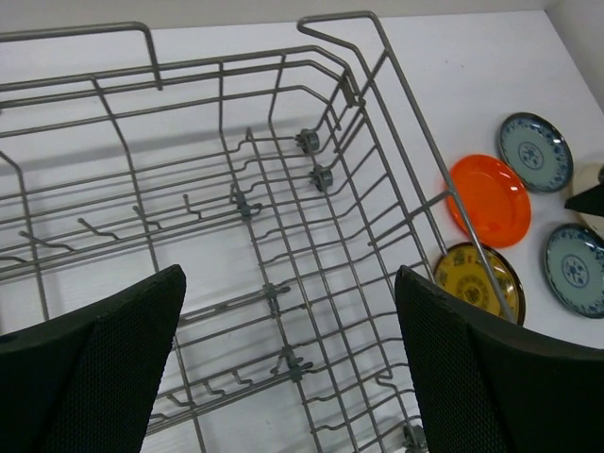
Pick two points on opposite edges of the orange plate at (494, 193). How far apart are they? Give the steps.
Real size ≈ 14.8 cm
Edge pixels: (475, 154), (515, 243)
Apparent size = √((515 - 475)² + (243 - 154)²) = 98 px
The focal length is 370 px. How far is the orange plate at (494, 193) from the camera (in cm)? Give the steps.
Distance from the camera = focal length × real size / apparent size = 370 × 14.8 / 98 = 55.9 cm
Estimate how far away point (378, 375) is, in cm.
44.6
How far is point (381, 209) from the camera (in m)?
0.520
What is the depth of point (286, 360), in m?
0.414
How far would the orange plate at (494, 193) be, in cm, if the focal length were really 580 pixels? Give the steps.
Distance from the camera = focal length × real size / apparent size = 580 × 14.8 / 98 = 87.6 cm
